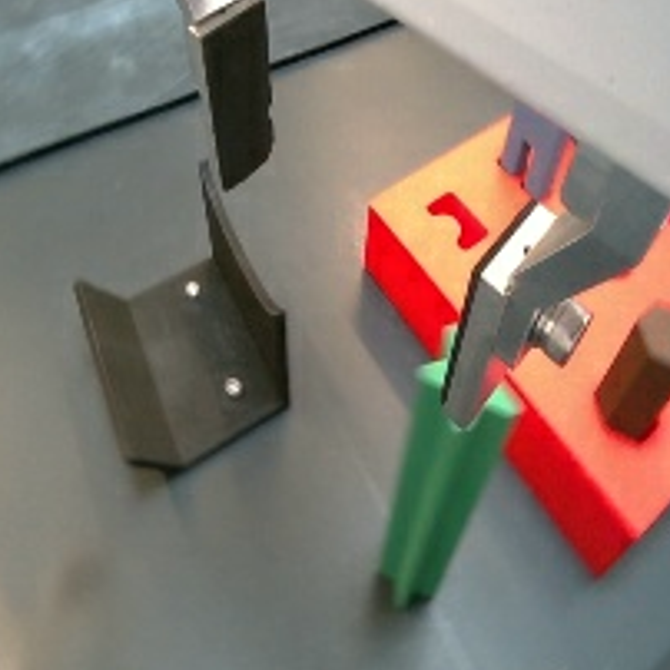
So how far away from us is pixel (154, 648) in this picture? Round it. Don't use digits.
twenty-seven centimetres
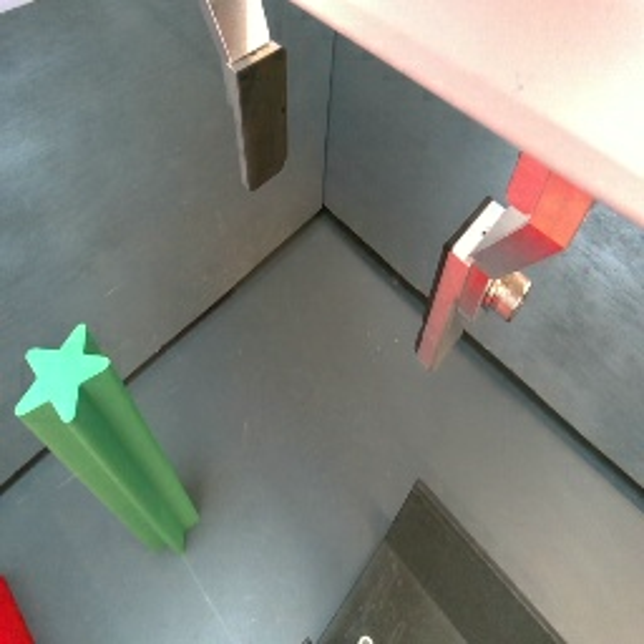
So how far away from us is pixel (293, 519) in this picture? Round it. Don't use digits.
twenty-seven centimetres
